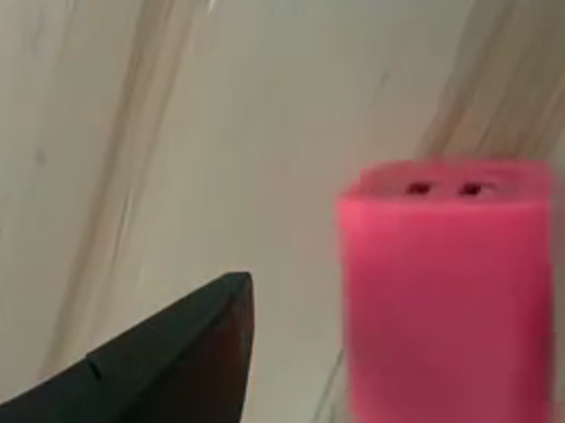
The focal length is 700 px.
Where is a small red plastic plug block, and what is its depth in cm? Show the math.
Position in the image: (449, 298)
Opposite edges: (343, 304), (553, 304)
Apparent size = 553 − 343 = 210 px
Actual size ≈ 3.2 cm
Depth = focal length × actual size / apparent size = 700 × 3.2 / 210 = 10.7 cm
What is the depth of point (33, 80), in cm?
13.2
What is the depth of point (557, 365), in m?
0.144
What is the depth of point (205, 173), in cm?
13.6
